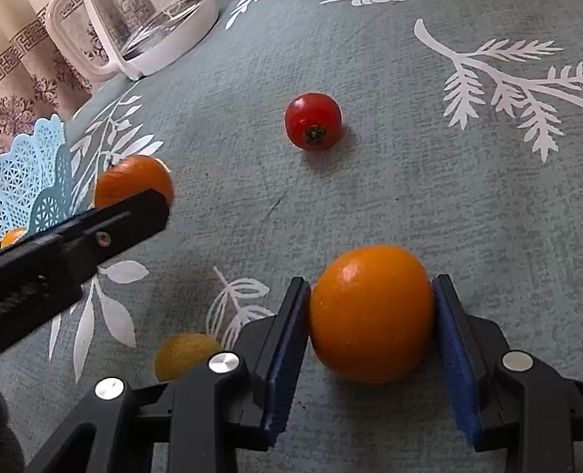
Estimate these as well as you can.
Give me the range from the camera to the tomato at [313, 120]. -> 0.183 metres.
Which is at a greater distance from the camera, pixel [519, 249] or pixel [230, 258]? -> Pixel [230, 258].
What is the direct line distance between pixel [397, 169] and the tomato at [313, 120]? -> 0.048 metres.
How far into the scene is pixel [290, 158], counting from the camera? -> 0.204 metres.
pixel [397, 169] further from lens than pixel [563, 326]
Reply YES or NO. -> YES.
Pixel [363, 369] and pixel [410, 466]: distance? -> 0.034 metres.
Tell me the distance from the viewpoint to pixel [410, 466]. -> 0.098 metres.
